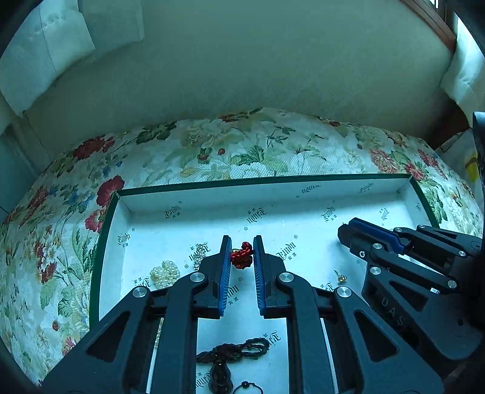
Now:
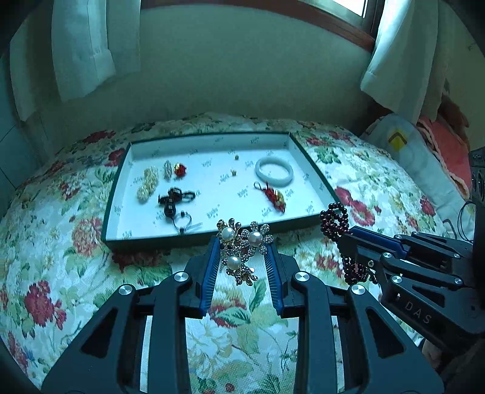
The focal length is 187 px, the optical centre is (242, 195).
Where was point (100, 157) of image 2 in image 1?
[87, 192]
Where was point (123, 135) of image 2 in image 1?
[124, 147]
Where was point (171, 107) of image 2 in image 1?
[203, 97]
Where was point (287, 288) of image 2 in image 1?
on the gripper
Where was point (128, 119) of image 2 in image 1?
[136, 117]
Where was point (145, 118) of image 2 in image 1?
[161, 114]
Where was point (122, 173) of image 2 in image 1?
[106, 279]
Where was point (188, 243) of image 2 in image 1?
out of view
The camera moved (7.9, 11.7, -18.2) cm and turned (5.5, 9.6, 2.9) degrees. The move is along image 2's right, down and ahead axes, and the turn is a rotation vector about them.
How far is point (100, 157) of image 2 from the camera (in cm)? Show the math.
Match in image 1: (87, 192)
Lens distortion: too large to triangulate
Depth ~ 34.5 cm
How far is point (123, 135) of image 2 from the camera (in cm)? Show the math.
Match in image 1: (124, 147)
Lens distortion: too large to triangulate
Depth ~ 41.2 cm
